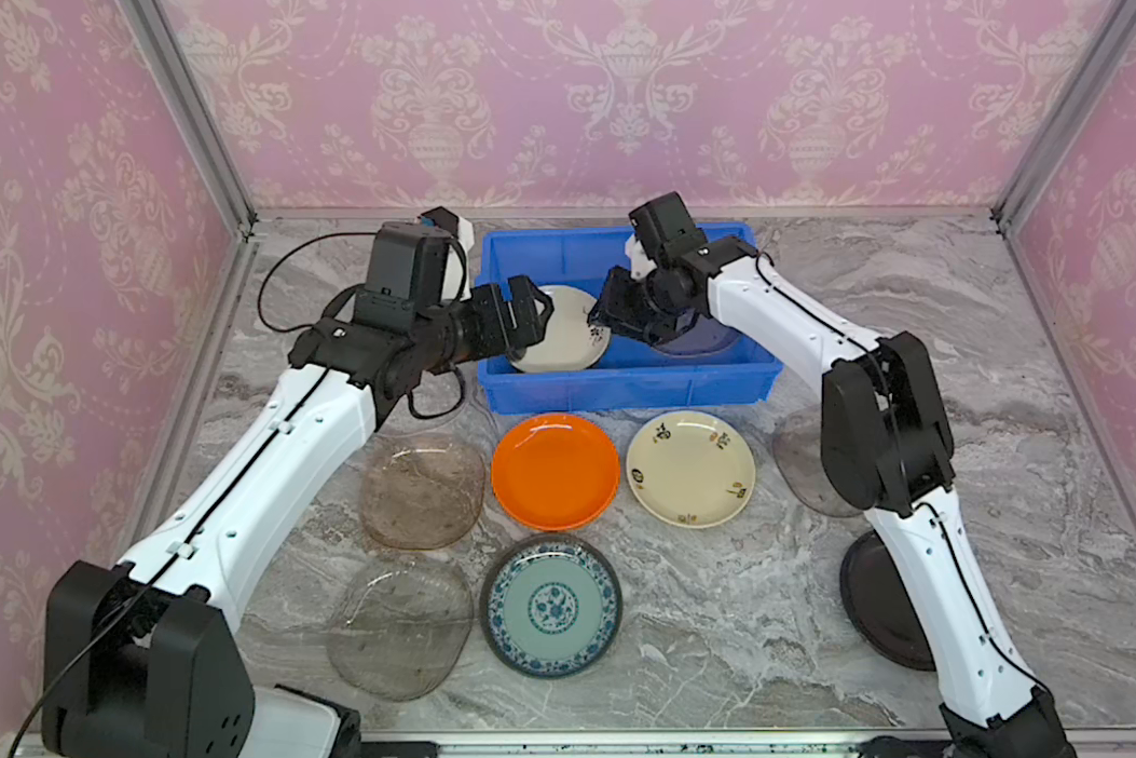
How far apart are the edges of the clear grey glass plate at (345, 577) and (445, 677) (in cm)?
15.0
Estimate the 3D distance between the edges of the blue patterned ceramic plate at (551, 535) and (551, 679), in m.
0.147
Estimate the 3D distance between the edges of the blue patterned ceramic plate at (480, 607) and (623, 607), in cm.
15.2
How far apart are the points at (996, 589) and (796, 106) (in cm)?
65.0
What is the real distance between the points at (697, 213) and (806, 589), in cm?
59.4
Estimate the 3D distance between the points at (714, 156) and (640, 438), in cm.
45.4
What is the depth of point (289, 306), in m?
1.130
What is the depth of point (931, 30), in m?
1.030
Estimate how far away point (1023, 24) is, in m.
1.020
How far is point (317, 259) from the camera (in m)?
1.187
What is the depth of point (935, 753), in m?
0.763
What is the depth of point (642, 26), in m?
1.024
